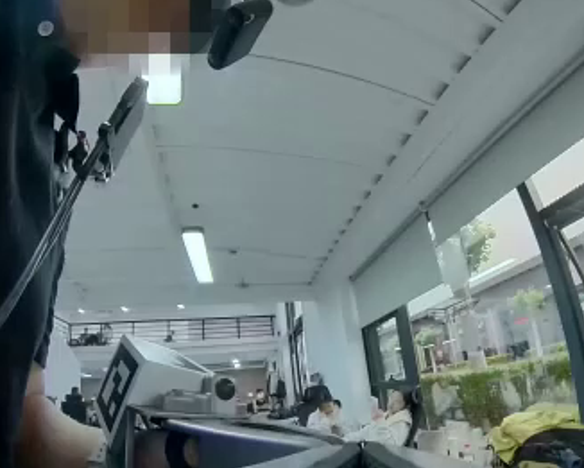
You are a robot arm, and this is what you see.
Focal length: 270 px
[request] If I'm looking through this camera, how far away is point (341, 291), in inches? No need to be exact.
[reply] 137 in.
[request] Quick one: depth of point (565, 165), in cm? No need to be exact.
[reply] 106 cm.
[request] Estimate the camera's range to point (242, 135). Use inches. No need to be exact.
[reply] 79 in.
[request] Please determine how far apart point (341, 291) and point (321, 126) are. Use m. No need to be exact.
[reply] 2.19 m.
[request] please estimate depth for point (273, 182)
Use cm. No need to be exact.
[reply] 243 cm.
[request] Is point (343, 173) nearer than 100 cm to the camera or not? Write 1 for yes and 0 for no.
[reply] 0
